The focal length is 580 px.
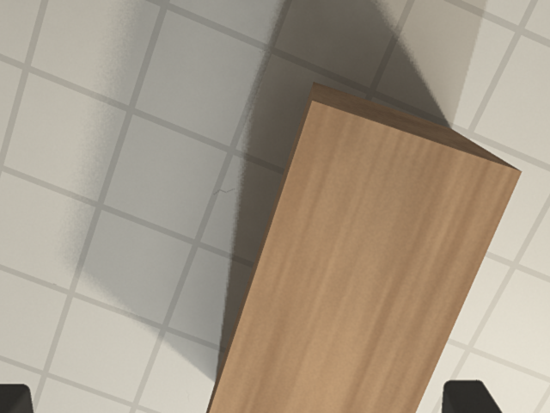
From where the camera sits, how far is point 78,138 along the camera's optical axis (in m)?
0.218

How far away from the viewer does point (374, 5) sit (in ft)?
0.649

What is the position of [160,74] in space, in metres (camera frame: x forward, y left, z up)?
(0.209, 0.041, 0.047)

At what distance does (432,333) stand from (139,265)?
0.125 metres

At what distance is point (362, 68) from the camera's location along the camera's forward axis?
0.669ft

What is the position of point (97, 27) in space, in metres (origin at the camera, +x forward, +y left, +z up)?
(0.207, 0.062, 0.063)

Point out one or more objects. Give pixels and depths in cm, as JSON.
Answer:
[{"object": "block", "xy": [361, 262], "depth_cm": 14.4}]

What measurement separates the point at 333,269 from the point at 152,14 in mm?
117

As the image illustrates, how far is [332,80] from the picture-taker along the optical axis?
20.6 centimetres

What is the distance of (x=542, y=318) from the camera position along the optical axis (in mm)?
224

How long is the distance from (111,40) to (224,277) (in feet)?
0.317

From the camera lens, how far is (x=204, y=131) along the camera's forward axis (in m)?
0.214

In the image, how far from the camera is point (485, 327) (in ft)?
0.745

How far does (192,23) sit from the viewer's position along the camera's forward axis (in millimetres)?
204

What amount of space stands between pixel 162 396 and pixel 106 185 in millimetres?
92

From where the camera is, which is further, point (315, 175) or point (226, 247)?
point (226, 247)

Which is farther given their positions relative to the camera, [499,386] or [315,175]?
[499,386]
